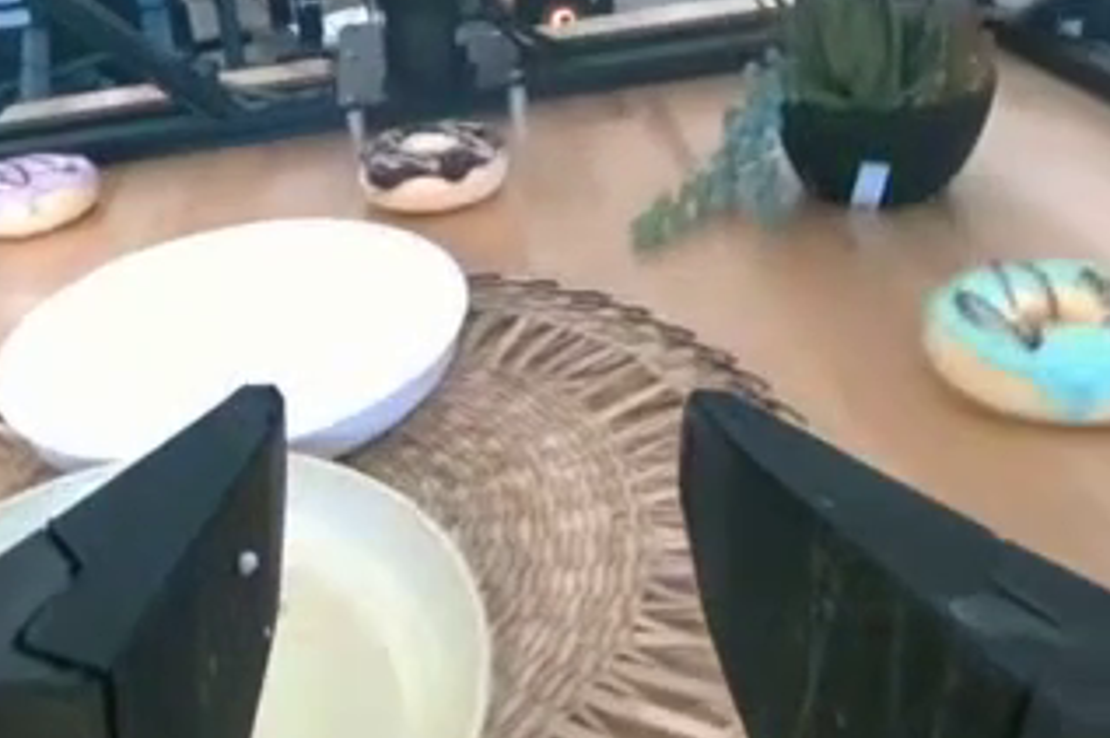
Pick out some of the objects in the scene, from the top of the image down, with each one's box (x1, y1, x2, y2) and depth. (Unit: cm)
- black plant pot: [781, 84, 994, 206], 51.4 cm
- small brown white donut: [361, 119, 511, 213], 62.2 cm

